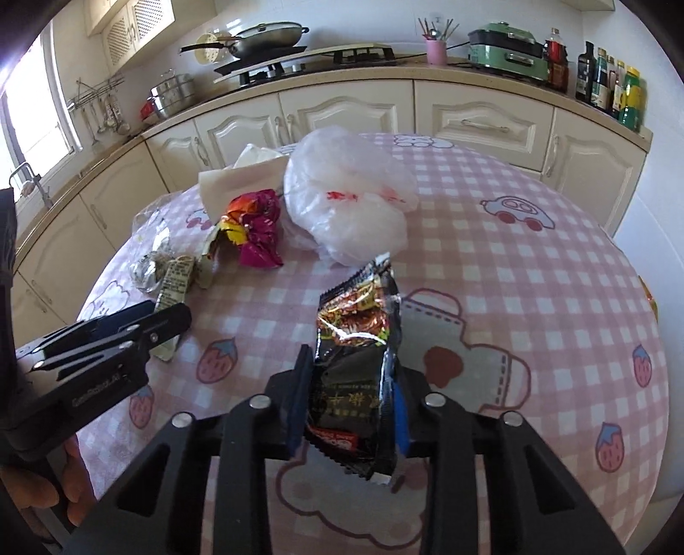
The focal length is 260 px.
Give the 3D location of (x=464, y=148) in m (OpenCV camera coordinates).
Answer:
(0.147, -0.169, 0.269)

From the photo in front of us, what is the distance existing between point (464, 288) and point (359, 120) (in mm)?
704

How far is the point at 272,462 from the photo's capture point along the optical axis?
9.8 cm

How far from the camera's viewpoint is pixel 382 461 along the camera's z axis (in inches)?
2.98

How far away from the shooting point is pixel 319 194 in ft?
0.489

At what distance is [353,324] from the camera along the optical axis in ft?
0.341

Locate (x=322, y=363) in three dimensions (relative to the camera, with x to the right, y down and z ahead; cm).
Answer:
(-0.9, 3.1, 10.2)

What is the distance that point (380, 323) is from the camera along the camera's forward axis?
0.323 ft

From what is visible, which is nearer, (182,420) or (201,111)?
(182,420)

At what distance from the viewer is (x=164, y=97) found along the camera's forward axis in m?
0.921

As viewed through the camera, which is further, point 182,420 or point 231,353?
point 231,353

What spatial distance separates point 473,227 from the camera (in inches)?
7.05

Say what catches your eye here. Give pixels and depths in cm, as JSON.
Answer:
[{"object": "pink checked tablecloth", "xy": [535, 273], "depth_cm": 14.3}, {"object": "black snack wrapper", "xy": [357, 363], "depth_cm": 9.6}]

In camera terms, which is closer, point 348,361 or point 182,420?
point 182,420

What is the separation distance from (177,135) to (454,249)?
1.194 metres

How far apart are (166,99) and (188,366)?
5.352ft

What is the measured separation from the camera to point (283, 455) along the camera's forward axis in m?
0.062

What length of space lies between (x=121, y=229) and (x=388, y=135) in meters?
1.232
